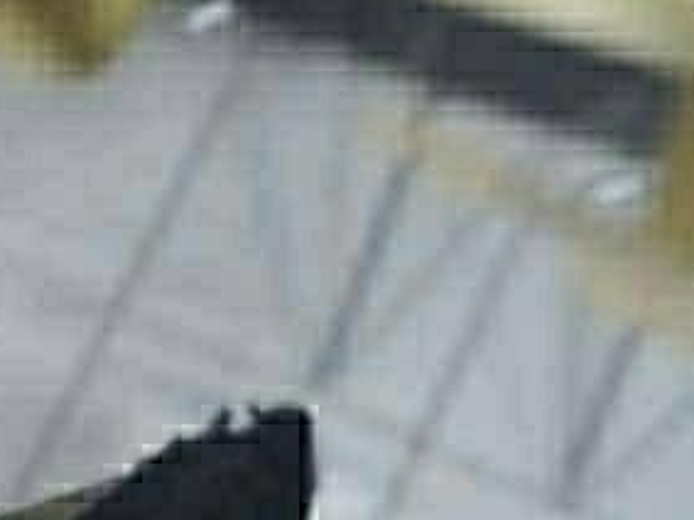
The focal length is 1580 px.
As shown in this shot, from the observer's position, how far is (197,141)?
129.9cm

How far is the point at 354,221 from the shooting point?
1246 millimetres

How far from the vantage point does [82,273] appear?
129.3 centimetres

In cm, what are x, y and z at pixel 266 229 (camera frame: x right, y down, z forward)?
(-6.1, -2.3, 126.0)

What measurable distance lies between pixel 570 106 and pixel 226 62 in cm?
28.1

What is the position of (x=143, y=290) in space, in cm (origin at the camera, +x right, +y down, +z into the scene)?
(-15.6, 2.4, 127.6)

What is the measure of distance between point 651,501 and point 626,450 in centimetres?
4.2

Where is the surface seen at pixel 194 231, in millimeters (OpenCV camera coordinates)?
(-117, -22, 1278)

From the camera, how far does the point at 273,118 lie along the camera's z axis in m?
1.29

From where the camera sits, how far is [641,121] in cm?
121.3

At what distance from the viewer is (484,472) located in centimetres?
116.8

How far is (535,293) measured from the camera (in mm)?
1195

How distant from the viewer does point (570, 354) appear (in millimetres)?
1179

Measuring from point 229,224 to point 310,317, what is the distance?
0.336ft

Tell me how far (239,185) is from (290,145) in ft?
0.17

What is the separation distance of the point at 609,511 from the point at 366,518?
180 millimetres

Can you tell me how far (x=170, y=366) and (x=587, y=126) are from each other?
14.56 inches

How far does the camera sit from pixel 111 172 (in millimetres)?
1310
